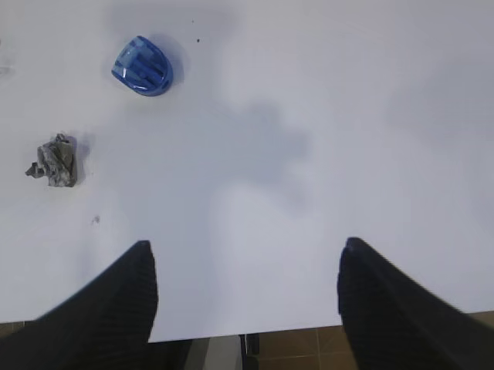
Can you tell how far the blue pencil sharpener is from the camera? (Unit: mm) No need to be exact.
Answer:
278 mm
How wide do my fingers need to spread to hold the blue pencil sharpener? (Unit: mm) No need to be exact.
Answer:
41 mm
